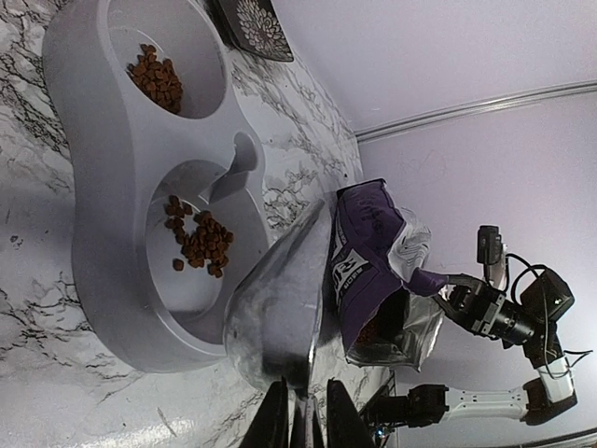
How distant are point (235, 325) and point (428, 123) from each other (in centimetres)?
97.3

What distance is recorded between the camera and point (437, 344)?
2.566 feet

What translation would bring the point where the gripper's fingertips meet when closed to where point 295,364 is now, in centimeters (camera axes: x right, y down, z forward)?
(-0.4, -1.0, 0.2)

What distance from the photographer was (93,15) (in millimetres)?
124

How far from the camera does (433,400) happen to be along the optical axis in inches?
21.15

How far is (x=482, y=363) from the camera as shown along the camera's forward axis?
28.23 inches

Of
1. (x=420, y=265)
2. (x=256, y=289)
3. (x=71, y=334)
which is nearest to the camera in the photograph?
(x=256, y=289)

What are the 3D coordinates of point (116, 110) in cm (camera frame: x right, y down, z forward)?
(-10.3, -6.6, 14.3)

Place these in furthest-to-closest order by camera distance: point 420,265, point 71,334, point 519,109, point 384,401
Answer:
point 519,109 → point 384,401 → point 420,265 → point 71,334

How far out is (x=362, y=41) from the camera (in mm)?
605

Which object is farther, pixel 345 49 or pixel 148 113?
pixel 345 49

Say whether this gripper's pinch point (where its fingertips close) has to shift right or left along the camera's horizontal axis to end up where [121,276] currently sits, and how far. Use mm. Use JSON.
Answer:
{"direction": "left", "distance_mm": 94}

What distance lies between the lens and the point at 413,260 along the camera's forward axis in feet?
1.370

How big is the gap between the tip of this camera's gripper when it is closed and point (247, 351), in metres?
0.025

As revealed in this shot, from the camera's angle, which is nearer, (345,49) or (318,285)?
(318,285)

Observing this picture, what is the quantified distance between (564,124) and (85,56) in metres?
1.128

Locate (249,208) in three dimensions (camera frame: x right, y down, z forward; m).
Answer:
(-0.044, -0.017, 0.250)

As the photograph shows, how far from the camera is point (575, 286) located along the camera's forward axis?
63.7 cm

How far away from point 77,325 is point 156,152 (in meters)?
0.110

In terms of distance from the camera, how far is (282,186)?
1.355ft

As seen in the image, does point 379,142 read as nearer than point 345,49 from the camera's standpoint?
No

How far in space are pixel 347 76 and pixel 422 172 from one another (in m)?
0.369

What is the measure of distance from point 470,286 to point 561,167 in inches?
26.72

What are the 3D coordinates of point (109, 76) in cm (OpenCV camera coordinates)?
(-10.7, -8.5, 13.6)

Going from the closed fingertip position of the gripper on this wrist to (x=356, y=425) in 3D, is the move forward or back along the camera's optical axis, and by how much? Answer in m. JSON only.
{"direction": "back", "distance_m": 0.026}

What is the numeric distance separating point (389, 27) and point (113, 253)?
0.678m

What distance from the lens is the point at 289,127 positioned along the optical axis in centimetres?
47.5
